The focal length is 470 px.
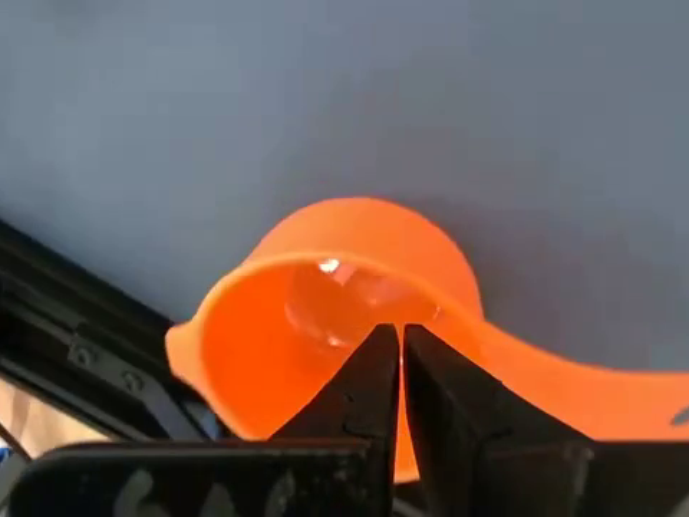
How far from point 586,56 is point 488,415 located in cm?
8.6

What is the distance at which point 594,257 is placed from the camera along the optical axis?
0.13m

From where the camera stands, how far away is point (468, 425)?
0.06 metres

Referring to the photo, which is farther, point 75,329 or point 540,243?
point 75,329

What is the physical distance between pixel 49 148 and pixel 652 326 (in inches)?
7.59

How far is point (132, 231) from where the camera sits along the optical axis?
15.9 centimetres

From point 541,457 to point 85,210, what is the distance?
0.528 ft

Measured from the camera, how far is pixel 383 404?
6.7 cm

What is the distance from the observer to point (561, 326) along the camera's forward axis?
0.467ft

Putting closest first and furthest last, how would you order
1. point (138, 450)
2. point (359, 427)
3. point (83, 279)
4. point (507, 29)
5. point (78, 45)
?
point (138, 450)
point (359, 427)
point (507, 29)
point (78, 45)
point (83, 279)

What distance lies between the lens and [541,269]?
134 millimetres

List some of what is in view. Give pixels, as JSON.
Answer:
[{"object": "orange measuring cup", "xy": [325, 287]}]

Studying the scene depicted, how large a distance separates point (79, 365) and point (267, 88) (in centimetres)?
12.4

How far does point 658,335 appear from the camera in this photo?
13.6cm

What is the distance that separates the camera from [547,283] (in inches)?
5.34

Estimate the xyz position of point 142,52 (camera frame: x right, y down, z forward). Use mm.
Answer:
(-54, -55, 126)

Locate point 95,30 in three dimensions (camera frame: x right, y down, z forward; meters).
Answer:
(-0.066, -0.061, 0.125)

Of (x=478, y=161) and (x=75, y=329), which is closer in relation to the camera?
(x=478, y=161)
